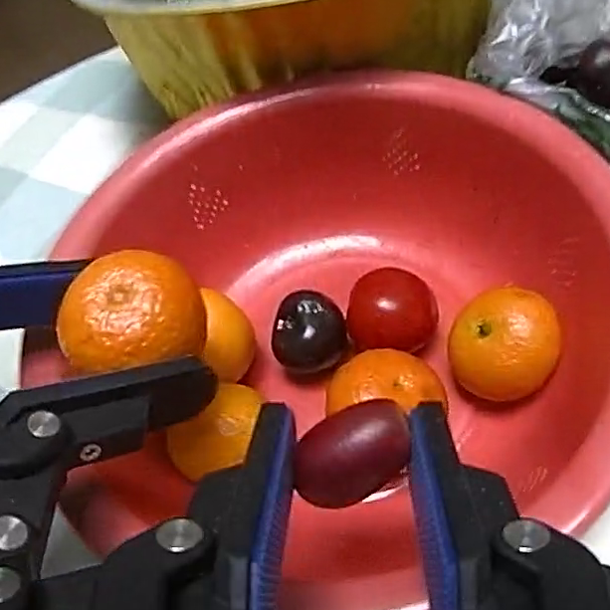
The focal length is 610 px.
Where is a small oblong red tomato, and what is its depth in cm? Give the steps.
Pixel: (354, 449)
Edge pixels: (328, 417), (374, 491)
Size in pixels = √((374 − 328)² + (491 − 417)²) = 87 px
Physical size ≈ 1.7 cm
Distance = focal length × physical size / size in pixels = 610 × 1.7 / 87 = 11.9 cm
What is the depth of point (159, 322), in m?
0.146
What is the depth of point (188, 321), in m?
0.151
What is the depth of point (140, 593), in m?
0.066
